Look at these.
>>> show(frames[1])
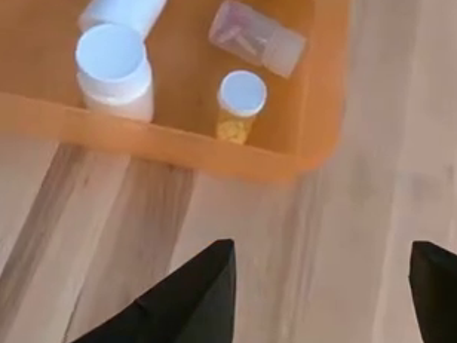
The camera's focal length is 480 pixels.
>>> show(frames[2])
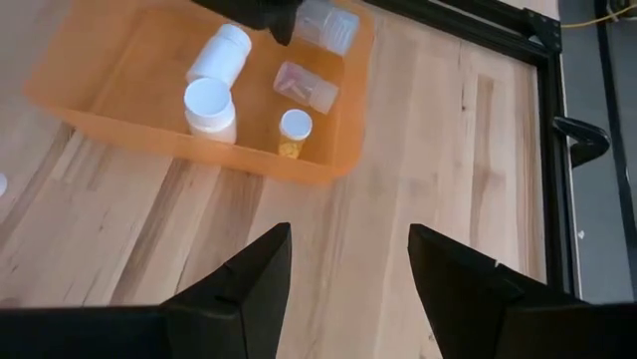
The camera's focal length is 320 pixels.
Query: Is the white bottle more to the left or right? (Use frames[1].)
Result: left
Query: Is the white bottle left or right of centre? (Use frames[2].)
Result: left
